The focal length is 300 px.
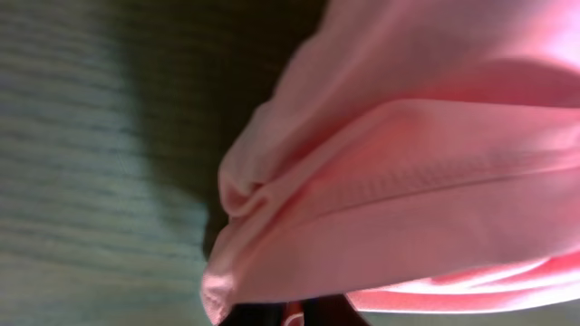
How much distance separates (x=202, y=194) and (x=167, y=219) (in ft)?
0.048

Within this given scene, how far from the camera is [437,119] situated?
0.073 m

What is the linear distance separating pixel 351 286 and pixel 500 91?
6.3 cm

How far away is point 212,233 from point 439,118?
0.074 m

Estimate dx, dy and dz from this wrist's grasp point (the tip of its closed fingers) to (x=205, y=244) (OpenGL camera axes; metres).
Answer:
(-0.027, 0.007, 0.000)

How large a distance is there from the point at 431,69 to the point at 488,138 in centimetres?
2.4

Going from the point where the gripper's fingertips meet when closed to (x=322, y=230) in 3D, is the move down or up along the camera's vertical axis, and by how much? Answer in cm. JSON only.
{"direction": "up", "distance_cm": 1.7}

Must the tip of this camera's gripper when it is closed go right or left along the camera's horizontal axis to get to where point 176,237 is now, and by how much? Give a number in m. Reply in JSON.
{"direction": "left", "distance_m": 0.036}

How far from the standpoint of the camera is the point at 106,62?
0.067m

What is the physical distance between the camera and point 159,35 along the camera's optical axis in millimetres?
65

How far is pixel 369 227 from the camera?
0.073 metres

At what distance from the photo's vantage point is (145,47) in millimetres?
66

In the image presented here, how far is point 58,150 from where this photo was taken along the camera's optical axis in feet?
0.249

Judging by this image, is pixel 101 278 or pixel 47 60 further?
pixel 101 278

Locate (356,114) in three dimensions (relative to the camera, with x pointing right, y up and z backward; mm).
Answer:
(16, 12, -74)

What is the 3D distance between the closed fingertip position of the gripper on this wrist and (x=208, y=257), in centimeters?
2.7

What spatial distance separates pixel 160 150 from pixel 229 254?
0.112 ft

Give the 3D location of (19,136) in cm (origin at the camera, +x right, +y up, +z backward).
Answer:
(-6.9, 0.7, -7.3)

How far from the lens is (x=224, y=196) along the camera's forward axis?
8.3 cm

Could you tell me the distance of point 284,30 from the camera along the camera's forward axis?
67 mm

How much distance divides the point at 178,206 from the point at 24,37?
5.3cm

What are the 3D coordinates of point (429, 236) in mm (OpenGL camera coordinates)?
(36, -19, -77)

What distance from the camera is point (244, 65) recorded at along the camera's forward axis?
7.0 cm

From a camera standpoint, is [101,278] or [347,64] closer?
[347,64]
